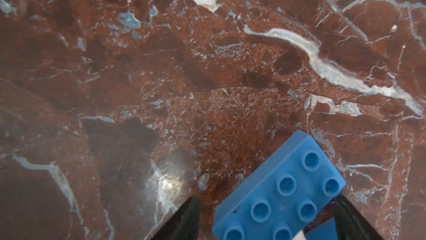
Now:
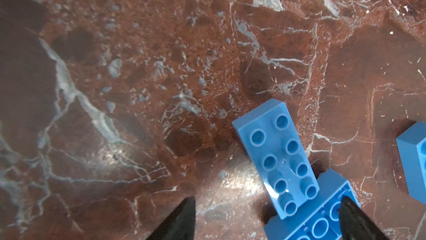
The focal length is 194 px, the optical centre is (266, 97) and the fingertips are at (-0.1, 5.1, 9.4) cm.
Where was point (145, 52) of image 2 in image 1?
[228, 166]
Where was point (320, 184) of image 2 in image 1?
out of view
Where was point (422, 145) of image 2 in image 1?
out of view
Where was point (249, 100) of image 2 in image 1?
[323, 210]
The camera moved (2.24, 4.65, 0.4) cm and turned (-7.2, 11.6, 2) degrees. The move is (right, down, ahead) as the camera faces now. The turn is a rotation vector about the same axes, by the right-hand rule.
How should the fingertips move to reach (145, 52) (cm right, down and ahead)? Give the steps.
Same point in image 1: (228, 166)
Lens distortion: small, but non-square pixels can throw off triangulation
Depth by eye ≈ 10.4 cm
Right of the camera ≈ -6.5 cm
Down from the camera ≈ -2.2 cm
Offset = (right, down, depth) - fingertips = (-6.5, -2.2, 10.4) - (-0.1, 5.1, 9.4) = (-6.4, -7.3, 1.0) cm
Between the fingers? no
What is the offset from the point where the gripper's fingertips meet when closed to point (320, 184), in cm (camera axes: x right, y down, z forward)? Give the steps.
Same point in image 1: out of view, so can't triangulate
Depth by eye ≈ 13.9 cm
Right of the camera ≈ 3.9 cm
Down from the camera ≈ 5.8 cm
Offset = (right, down, depth) - fingertips = (3.9, 5.8, 13.9) - (-0.1, 5.1, 9.4) = (4.0, 0.7, 4.5) cm
Between the fingers? no
